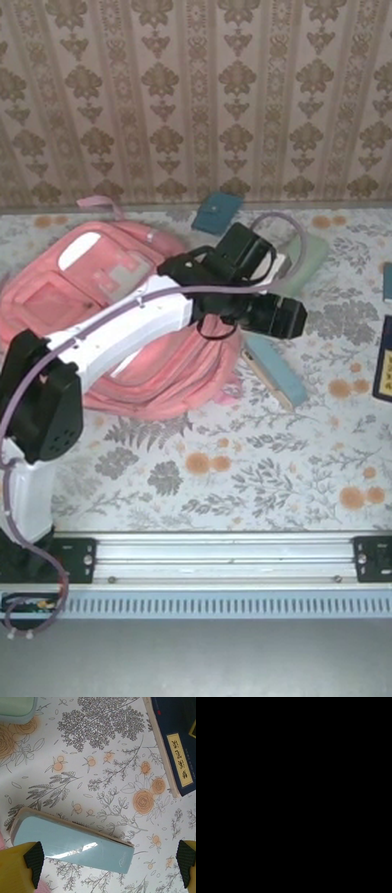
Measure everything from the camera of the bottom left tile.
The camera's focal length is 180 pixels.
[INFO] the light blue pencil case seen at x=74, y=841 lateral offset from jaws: left by 35 mm
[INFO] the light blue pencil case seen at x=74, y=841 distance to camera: 176 mm
